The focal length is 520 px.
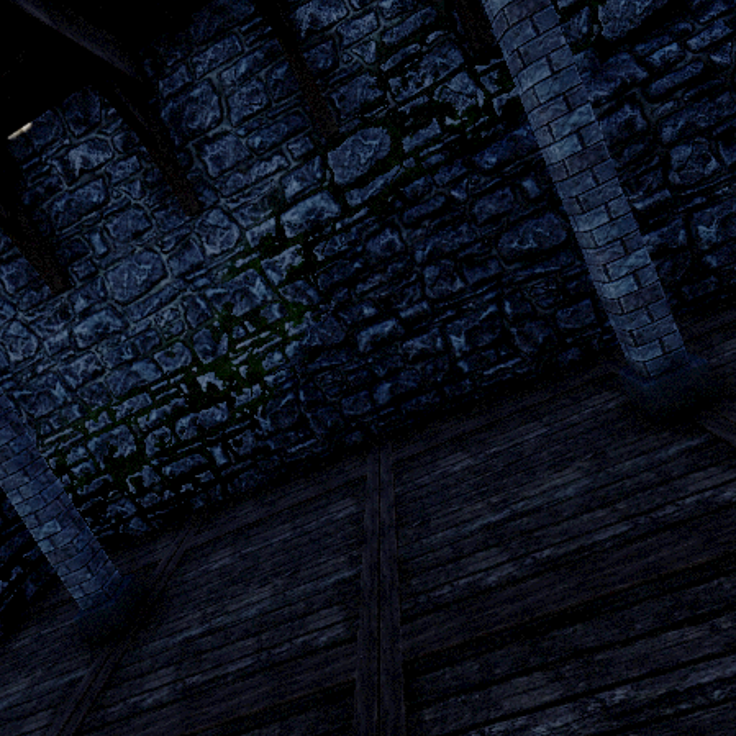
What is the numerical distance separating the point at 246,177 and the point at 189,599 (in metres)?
5.18

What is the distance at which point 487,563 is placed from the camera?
4.06 meters

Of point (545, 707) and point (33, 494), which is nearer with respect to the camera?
point (545, 707)

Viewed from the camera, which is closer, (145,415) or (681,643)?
(681,643)

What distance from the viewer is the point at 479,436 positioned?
239 inches

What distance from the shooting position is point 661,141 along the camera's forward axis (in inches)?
244

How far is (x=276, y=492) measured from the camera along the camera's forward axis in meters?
7.30

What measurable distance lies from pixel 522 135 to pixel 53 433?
784cm

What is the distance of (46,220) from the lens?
6.96m

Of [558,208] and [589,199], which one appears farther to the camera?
[558,208]

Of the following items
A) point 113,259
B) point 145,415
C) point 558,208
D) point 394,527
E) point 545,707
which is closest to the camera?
point 545,707

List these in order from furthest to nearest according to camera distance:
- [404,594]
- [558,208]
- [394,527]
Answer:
[558,208], [394,527], [404,594]

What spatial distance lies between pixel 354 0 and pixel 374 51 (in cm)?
61

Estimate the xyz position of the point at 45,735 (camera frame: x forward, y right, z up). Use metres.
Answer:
(4.41, -2.84, -3.21)

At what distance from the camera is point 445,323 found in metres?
6.98

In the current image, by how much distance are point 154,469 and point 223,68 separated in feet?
18.9

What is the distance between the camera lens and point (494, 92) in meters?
6.50

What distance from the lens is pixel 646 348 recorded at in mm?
4651

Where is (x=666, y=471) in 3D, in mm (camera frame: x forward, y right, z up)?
(4159, 2206, -764)

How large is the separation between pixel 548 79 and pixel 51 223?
255 inches

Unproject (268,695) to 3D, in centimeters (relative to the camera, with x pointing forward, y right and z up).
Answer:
(370, -72, -231)

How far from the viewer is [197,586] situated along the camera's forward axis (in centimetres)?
577

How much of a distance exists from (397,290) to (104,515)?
230 inches
